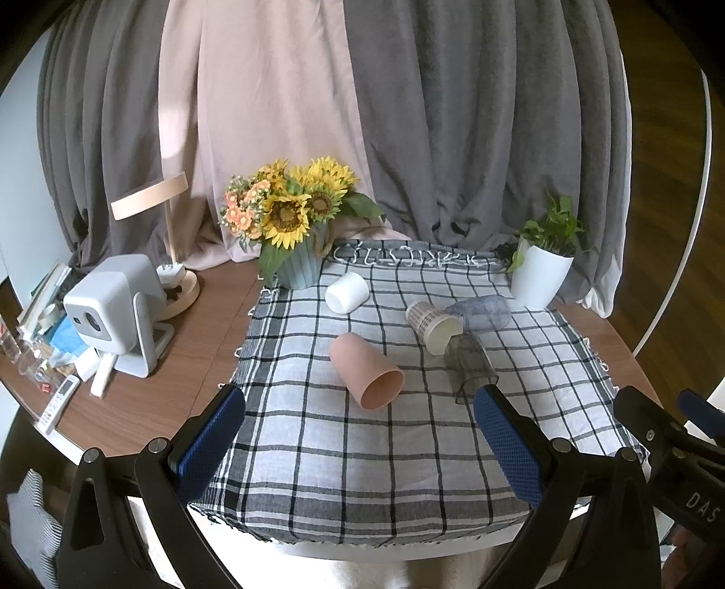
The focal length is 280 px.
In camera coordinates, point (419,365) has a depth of 44 cm.
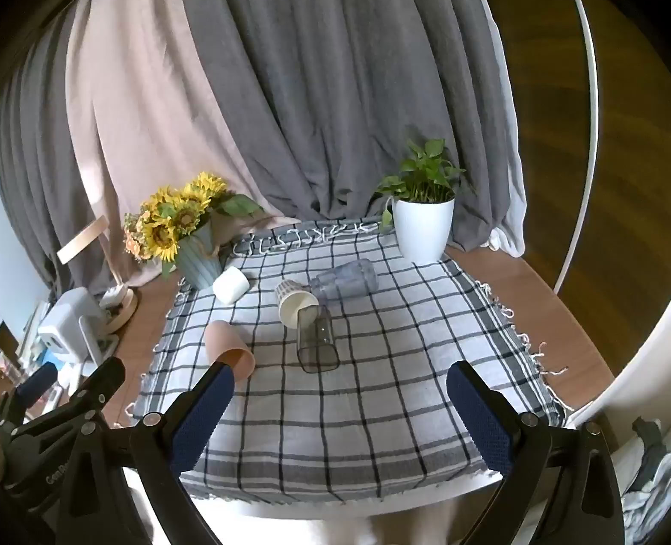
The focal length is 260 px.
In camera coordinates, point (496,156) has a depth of 46 cm.
